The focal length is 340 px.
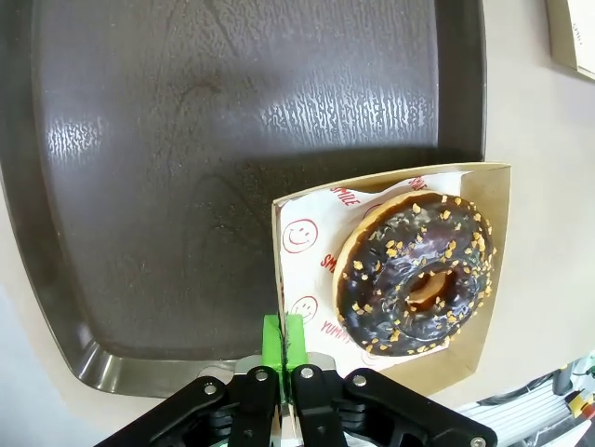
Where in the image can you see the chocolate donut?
(414, 274)

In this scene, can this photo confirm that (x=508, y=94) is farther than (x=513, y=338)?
No

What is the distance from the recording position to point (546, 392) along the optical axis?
564mm

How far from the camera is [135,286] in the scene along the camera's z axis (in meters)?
0.208

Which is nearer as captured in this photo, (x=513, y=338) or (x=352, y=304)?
(x=352, y=304)

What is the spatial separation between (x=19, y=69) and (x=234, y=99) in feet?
0.461

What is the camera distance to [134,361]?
0.231 m

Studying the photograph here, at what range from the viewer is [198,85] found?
0.555ft

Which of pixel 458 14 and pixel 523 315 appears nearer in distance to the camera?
pixel 458 14

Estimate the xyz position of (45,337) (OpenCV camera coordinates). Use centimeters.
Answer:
(-20.6, 9.0, 21.9)

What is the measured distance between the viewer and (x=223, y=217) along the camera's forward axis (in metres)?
0.197

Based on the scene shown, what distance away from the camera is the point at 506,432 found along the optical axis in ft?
1.965

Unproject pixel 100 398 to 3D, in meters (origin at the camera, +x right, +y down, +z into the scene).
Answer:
(-0.174, 0.153, 0.248)

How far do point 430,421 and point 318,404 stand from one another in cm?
3.1

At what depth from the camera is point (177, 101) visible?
17.1cm

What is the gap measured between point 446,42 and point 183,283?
225 mm

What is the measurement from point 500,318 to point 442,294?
5.40 inches

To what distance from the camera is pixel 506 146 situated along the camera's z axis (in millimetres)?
199
